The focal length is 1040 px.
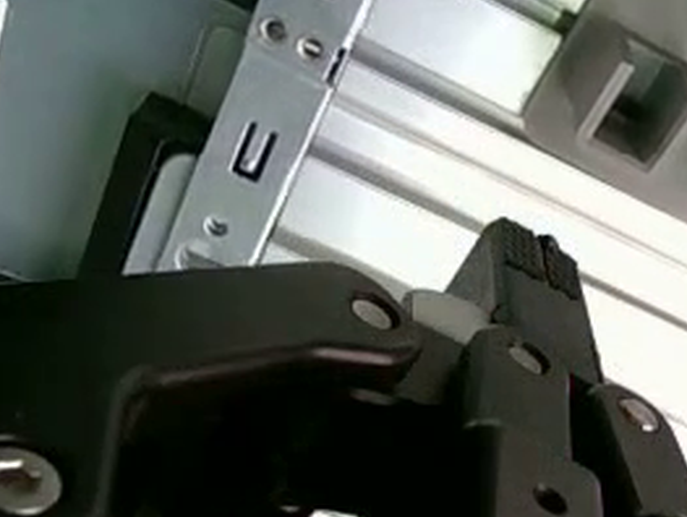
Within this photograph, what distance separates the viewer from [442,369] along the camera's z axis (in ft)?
0.39

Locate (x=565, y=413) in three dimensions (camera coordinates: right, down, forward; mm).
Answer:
(25, 18, 114)

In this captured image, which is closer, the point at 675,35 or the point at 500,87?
the point at 675,35

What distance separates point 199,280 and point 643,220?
0.30m

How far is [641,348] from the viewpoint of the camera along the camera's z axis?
40.1cm

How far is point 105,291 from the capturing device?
0.328 feet

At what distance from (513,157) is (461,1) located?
5.8 centimetres

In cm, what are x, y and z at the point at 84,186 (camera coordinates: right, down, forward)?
(-5.2, -1.4, 22.0)

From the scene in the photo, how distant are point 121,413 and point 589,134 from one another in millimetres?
255

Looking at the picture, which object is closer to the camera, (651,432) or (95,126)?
(651,432)

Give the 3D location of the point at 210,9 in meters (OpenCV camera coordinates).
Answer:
(-0.024, -0.045, 0.199)

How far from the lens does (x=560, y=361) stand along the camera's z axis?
12.3 centimetres

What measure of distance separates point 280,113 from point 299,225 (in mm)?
208

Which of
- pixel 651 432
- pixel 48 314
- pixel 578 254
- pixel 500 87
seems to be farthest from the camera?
pixel 578 254

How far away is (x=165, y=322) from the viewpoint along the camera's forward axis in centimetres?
9.9

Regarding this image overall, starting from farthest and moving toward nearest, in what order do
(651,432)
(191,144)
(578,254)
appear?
1. (578,254)
2. (191,144)
3. (651,432)

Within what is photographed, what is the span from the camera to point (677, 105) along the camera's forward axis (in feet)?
1.04

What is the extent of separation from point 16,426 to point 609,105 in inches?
10.36

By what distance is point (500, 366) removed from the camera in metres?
0.12

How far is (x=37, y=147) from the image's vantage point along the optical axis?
21.7cm

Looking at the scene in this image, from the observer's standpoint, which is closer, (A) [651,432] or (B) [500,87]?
(A) [651,432]

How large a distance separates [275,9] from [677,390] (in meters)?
0.29

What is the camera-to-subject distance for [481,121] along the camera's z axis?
14.46 inches
